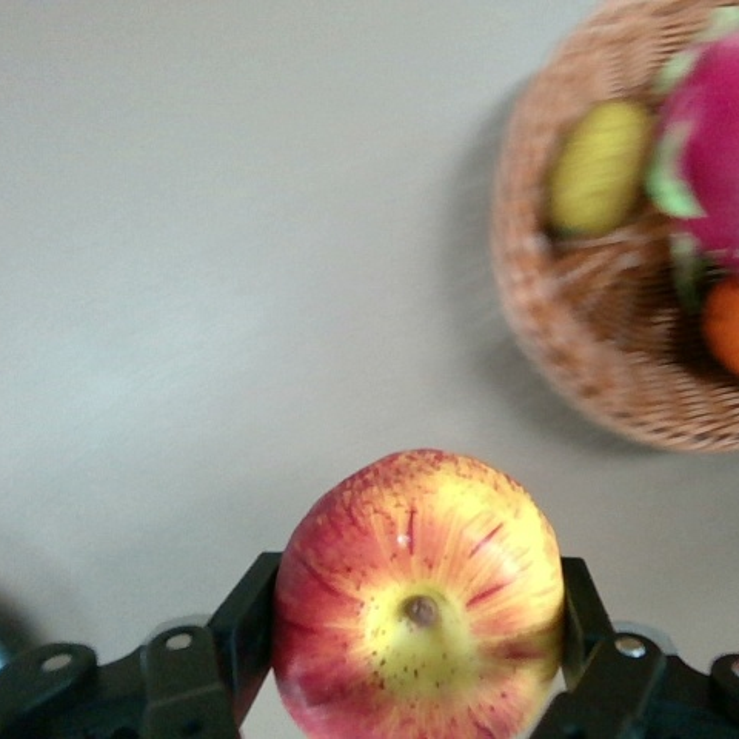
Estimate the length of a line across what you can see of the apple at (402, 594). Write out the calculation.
Real size ≈ 6.2 cm
Opposite edges: (276, 594), (562, 594)
Size in pixels = 562 - 276 = 286 px
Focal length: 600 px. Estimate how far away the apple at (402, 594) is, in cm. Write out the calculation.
Depth = focal length · real size / size in pixels = 600 · 6.2 / 286 = 13.0 cm
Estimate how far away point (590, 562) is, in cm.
39.8
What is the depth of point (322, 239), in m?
0.347
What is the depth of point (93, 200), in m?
0.332
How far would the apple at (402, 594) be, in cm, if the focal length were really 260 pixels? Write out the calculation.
Depth = focal length · real size / size in pixels = 260 · 6.2 / 286 = 5.6 cm
